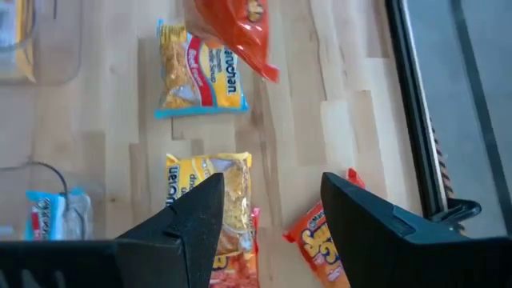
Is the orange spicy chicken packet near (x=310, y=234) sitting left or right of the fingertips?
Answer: right
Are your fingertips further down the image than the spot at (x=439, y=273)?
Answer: no
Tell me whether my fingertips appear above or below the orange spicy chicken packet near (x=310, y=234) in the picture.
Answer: above
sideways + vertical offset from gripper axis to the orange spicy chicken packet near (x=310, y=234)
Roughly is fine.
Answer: 2in right, 7in down
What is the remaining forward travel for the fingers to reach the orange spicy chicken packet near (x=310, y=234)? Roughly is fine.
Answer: about 7in
